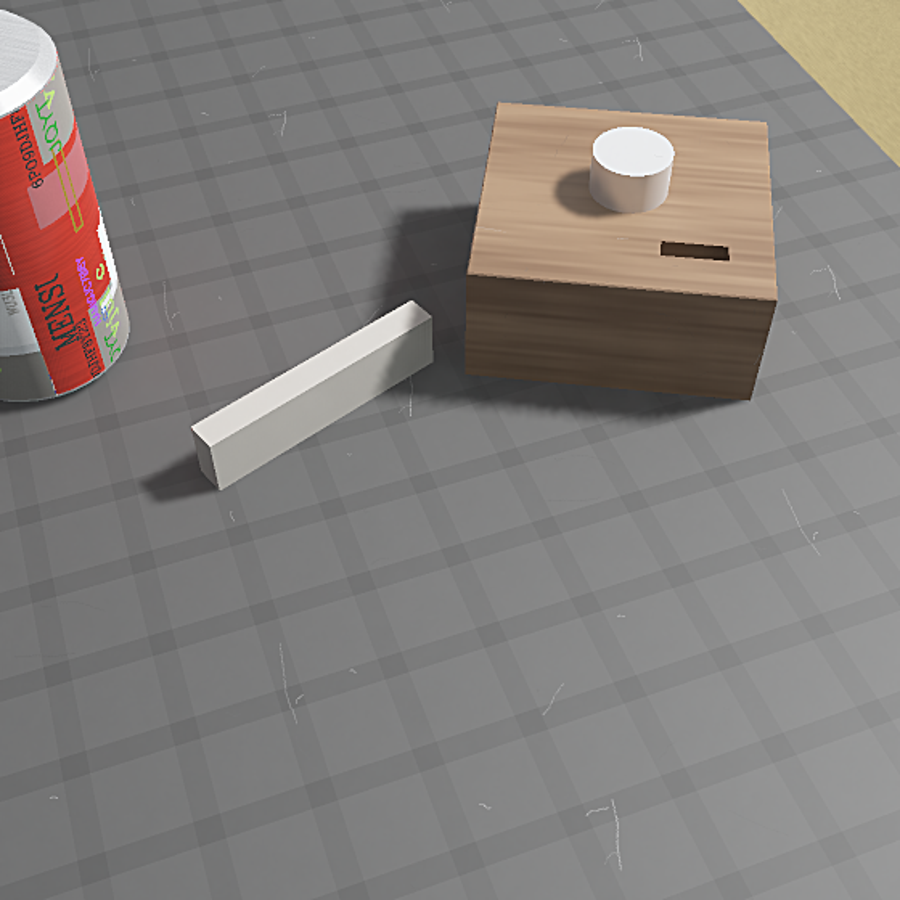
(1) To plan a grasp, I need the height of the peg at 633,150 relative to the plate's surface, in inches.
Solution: 0.6
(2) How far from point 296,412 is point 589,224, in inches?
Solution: 4.8
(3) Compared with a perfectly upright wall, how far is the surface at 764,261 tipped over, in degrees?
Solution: 90
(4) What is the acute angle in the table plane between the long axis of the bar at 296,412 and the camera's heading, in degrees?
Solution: 50
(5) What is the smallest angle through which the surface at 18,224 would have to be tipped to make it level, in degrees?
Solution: 90
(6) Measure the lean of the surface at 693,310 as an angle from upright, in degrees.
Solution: 0
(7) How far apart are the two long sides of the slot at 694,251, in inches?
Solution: 0.3
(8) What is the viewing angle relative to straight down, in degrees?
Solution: 40
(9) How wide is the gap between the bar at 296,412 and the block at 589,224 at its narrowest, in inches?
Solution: 0.5
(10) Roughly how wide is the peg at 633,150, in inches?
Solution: 1.1
